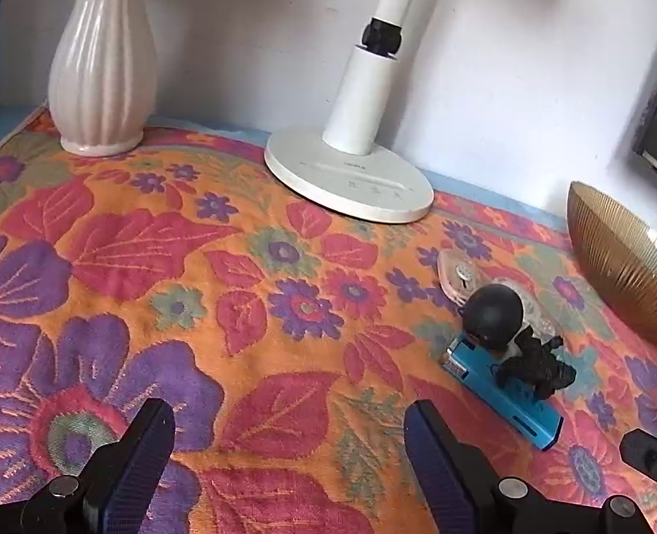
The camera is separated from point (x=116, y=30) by 231 mm.
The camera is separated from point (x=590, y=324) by 311 mm.
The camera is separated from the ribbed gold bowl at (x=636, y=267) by 280 mm.
